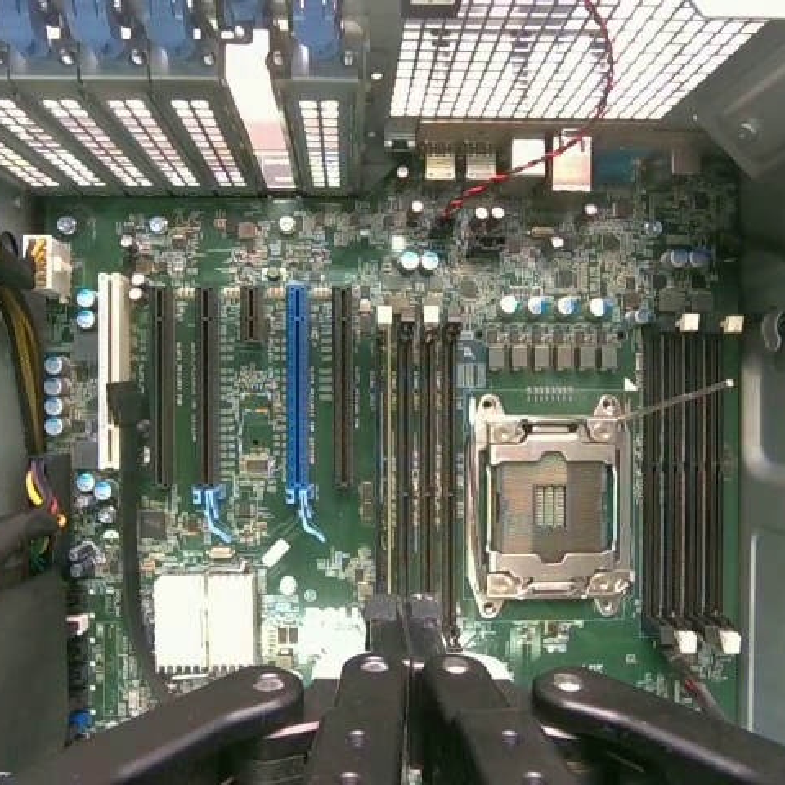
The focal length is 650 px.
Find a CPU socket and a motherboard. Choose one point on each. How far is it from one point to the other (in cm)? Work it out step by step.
CPU socket: at (551, 478), depth ≈ 29.6 cm
Motherboard: at (406, 393), depth ≈ 29.5 cm
Offset across the image ≈ 7.8 cm
Depth offset = 29.6 - 29.5 = 0.1 cm
Total distance = sqrt(offset across the image^2 + depth offset^2) = sqrt(7.8^2 + 0.1^2) = 7.8 cm
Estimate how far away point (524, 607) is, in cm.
29.9
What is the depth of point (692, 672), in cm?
27.9
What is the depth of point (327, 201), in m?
0.296
